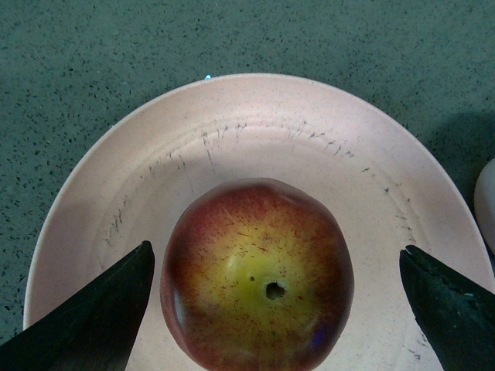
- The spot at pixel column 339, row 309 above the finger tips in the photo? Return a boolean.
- false
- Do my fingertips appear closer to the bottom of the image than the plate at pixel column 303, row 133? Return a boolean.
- true
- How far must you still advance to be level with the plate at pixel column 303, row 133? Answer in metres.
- 0.112 metres
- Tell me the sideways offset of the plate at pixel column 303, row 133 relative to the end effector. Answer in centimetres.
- right: 2.8 centimetres
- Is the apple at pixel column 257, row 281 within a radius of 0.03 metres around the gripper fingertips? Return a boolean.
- true
